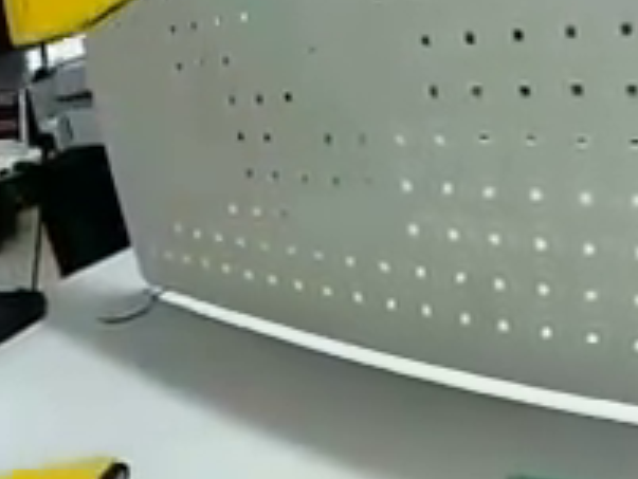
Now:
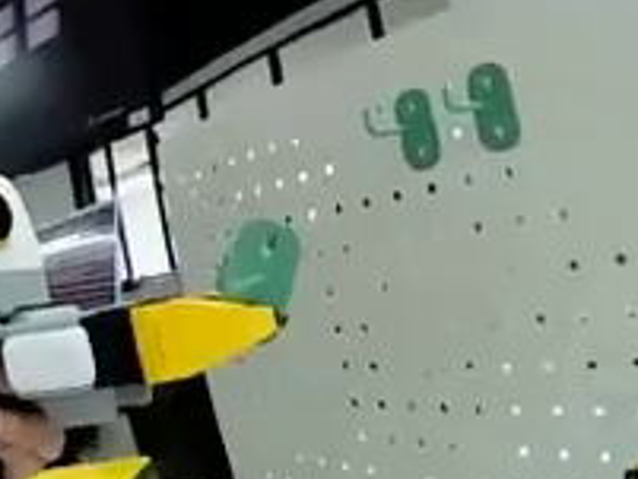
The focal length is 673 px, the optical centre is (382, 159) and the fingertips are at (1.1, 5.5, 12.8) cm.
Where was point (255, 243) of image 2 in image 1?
out of view
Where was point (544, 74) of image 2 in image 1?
out of view
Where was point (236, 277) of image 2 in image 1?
out of view
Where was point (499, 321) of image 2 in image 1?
[392, 61]
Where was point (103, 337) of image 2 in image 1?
out of view
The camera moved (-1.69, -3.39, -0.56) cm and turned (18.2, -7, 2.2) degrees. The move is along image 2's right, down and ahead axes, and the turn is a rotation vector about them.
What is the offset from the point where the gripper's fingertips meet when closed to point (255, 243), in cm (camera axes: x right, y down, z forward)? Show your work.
In image 1: out of view, so can't triangulate
Depth by eye ≈ 23.2 cm
Right of the camera ≈ -4.5 cm
Down from the camera ≈ 3.0 cm
Offset = (right, down, depth) - fingertips = (-4.5, 3.0, 23.2) - (1.1, 5.5, 12.8) = (-5.6, -2.5, 10.4) cm
Is that point where the fingertips would close? no
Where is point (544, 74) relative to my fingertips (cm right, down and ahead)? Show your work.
In image 1: out of view, so can't triangulate
Depth by eye ≈ 31.8 cm
Right of the camera ≈ 7.9 cm
Down from the camera ≈ -4.1 cm
Offset = (right, down, depth) - fingertips = (7.9, -4.1, 31.8) - (1.1, 5.5, 12.8) = (6.8, -9.6, 19.0) cm
Is that point where the fingertips would close? no
